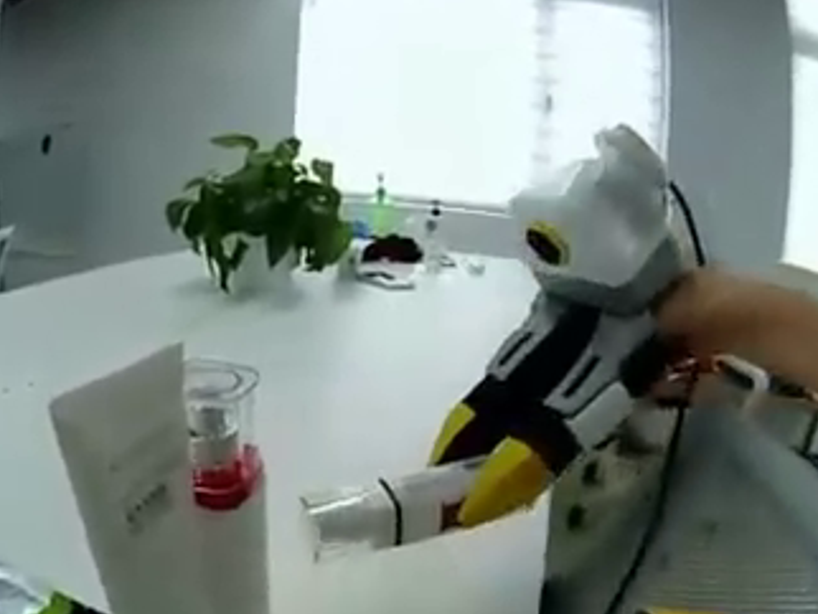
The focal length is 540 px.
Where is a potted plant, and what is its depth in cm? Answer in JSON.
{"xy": [268, 214], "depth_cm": 101.0}
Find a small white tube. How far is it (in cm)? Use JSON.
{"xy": [123, 427], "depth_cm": 15.4}
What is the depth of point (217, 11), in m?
2.321
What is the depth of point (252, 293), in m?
1.089
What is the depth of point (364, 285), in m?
1.245
